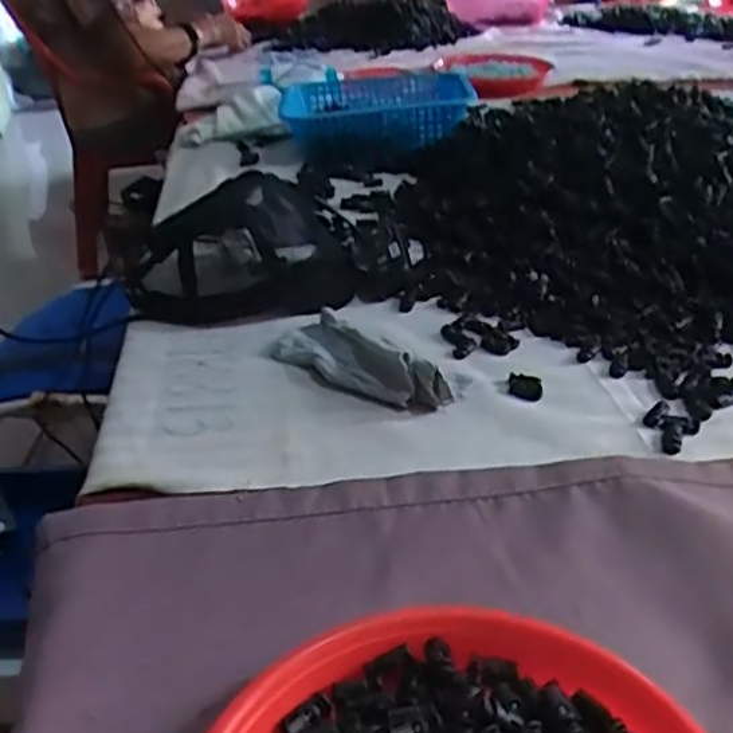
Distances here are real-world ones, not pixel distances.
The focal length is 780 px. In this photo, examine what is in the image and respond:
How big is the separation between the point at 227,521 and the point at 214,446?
0.294ft

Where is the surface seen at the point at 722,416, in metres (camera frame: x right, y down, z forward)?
(0.290, 0.041, 0.635)

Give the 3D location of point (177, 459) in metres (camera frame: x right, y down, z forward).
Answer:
(-0.145, 0.072, 0.599)

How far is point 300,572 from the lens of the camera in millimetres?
491

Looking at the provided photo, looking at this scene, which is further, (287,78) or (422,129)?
(287,78)

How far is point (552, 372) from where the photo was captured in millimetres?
693

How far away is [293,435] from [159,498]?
0.115 metres

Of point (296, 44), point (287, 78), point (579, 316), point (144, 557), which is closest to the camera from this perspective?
point (144, 557)

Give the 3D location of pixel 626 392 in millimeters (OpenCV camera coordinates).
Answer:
(223, 22, 670)

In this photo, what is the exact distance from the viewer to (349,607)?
0.466m

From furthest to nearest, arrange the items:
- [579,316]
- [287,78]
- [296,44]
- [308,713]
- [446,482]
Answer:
[296,44] > [287,78] > [579,316] > [446,482] > [308,713]

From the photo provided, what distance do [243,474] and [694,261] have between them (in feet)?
1.656

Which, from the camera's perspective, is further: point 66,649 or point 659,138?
point 659,138

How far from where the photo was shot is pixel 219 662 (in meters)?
0.435

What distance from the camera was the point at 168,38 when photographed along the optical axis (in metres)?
1.728

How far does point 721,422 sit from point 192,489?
42.1 centimetres

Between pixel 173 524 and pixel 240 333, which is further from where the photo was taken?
pixel 240 333

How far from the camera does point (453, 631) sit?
0.433 metres

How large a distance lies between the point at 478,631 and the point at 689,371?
1.185 ft

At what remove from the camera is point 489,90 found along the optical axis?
1511mm

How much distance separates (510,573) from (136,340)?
429 mm

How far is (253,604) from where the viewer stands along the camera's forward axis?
0.468 meters

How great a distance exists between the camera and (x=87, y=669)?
431 millimetres
